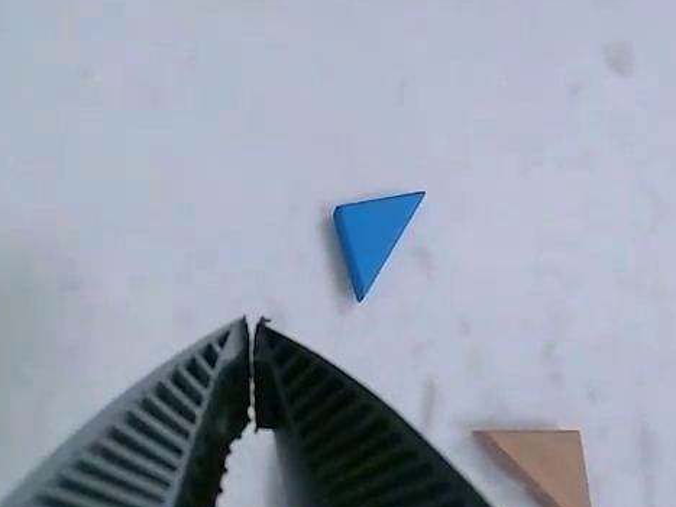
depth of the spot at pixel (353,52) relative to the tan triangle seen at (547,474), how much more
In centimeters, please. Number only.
4.6

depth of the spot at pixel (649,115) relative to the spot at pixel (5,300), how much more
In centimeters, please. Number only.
7.5

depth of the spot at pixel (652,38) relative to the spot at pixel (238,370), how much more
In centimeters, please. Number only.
16.9

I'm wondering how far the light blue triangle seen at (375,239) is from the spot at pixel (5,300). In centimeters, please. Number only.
12.0

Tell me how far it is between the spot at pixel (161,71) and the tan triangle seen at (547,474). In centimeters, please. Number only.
18.7

